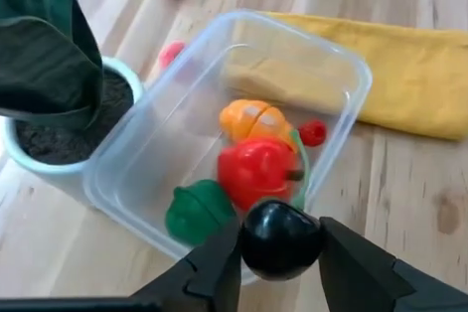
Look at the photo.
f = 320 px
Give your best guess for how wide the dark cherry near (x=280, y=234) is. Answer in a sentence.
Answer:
The true width of the dark cherry near (x=280, y=234) is 24 millimetres.
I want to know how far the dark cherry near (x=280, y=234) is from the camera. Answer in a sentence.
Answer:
From the lens, the dark cherry near (x=280, y=234) is about 92 millimetres away.
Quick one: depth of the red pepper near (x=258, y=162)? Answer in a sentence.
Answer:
The image puts the red pepper near (x=258, y=162) at a depth of 222 millimetres.
